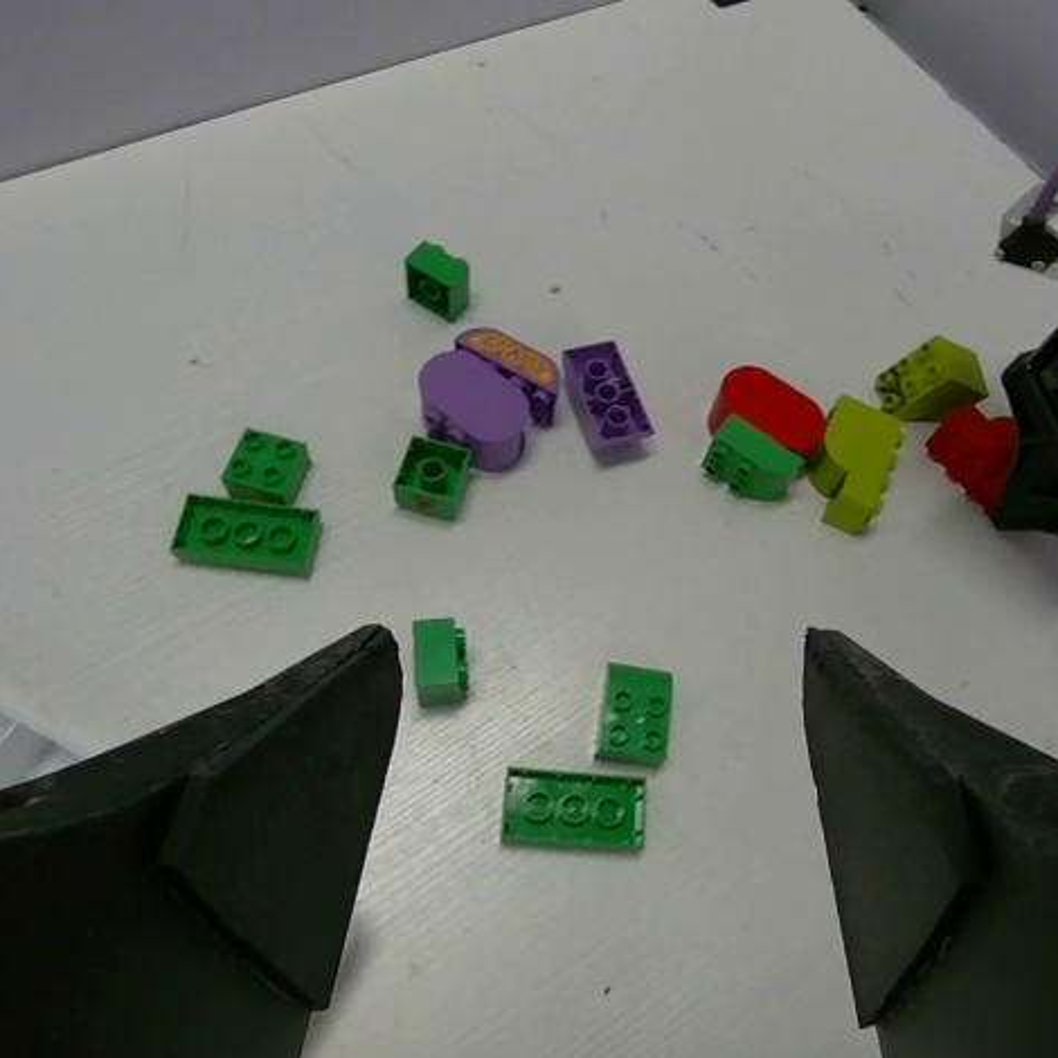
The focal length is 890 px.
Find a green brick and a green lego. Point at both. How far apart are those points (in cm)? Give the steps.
Green brick: pixel (552, 809), depth ≈ 39.7 cm
Green lego: pixel (633, 732), depth ≈ 40.7 cm
Offset in the image plane ≈ 4.9 cm
Depth offset = 40.7 - 39.7 = 1.0 cm
Distance = √(offset in the image plane² + depth offset²) = √(4.9² + 1.0²) = 5.0 cm
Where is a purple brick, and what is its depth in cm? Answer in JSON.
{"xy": [608, 406], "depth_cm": 48.2}
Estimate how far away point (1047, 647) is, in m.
0.484
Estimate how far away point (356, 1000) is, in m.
0.359
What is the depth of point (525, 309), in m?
0.527
